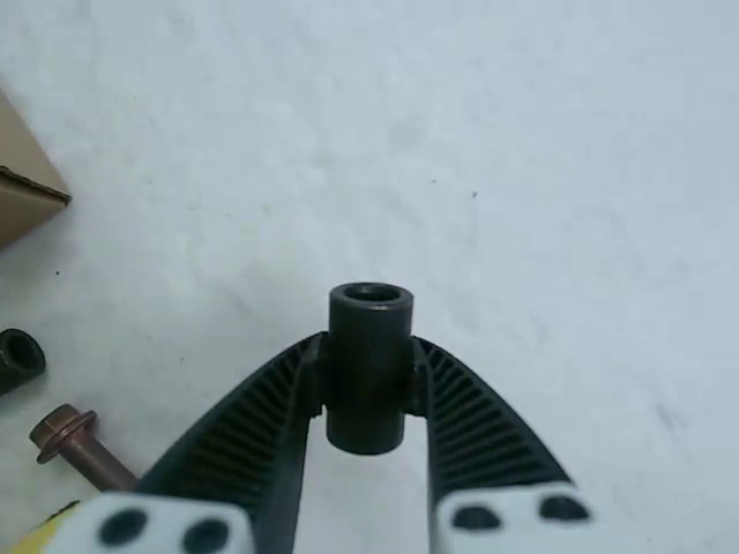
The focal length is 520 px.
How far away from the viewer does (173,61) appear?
0.178m

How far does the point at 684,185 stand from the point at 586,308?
0.053 m

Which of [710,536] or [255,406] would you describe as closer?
[255,406]

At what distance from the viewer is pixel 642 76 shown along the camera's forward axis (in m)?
0.177

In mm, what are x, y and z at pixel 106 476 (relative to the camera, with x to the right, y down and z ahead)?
(-87, 64, 167)

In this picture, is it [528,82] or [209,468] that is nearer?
[209,468]

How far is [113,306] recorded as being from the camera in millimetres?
176

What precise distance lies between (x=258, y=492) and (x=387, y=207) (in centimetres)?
11.2

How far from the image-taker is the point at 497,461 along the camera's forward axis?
89 mm

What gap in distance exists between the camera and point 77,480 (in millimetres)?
173

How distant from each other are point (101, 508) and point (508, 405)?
71 millimetres

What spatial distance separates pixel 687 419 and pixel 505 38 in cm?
14.3

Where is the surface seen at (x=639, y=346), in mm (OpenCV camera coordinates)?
(87, 23, 176)

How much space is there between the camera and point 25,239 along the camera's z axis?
0.177 metres

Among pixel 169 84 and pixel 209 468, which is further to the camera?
pixel 169 84

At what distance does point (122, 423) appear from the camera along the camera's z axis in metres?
0.174

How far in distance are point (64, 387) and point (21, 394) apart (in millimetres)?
15

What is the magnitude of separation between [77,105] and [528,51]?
154 mm

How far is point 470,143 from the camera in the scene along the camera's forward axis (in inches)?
6.98

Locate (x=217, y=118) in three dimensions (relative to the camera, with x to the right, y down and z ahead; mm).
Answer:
(-55, -54, 177)

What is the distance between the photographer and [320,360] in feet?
0.401
